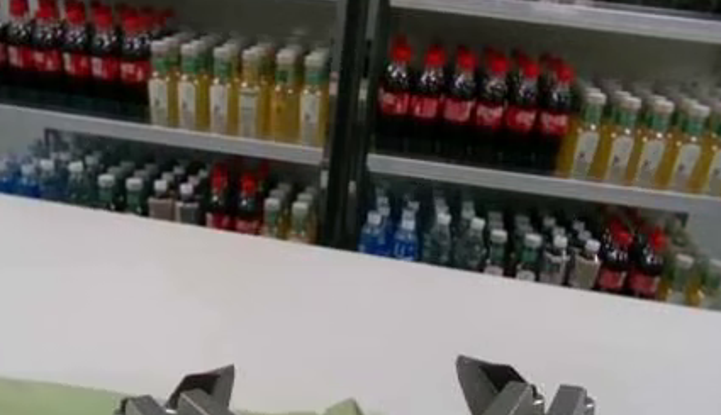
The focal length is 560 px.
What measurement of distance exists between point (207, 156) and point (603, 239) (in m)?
1.042

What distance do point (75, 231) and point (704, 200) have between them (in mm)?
1237

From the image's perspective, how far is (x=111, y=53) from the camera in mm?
1295

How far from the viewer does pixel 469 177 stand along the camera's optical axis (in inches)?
50.28

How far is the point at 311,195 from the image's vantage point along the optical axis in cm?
142.7

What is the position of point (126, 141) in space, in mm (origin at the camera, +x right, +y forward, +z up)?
(-658, 1563, 184)

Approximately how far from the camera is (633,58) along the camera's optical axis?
4.900 ft

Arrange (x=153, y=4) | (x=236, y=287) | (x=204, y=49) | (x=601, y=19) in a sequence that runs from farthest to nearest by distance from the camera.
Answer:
(x=153, y=4)
(x=204, y=49)
(x=601, y=19)
(x=236, y=287)

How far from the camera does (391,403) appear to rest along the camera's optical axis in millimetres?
390

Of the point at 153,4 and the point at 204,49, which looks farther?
the point at 153,4

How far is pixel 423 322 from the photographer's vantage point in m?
0.498

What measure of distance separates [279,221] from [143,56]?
0.490 m

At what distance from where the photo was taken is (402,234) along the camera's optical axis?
1343 millimetres

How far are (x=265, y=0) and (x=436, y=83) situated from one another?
0.547 m

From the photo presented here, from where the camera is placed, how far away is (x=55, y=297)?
1.498ft

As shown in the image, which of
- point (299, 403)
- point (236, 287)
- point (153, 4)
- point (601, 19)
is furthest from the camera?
point (153, 4)

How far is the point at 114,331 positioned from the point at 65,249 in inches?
6.31

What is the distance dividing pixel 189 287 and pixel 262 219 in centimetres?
88.6

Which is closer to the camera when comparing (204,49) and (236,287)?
(236,287)

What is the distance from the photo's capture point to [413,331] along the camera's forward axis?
1.580 feet

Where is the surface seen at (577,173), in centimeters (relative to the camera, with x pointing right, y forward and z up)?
(48.1, 128.4, 7.3)

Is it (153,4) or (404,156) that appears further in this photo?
(153,4)

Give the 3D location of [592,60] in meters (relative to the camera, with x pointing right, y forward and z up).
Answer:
(0.591, 1.495, 0.373)
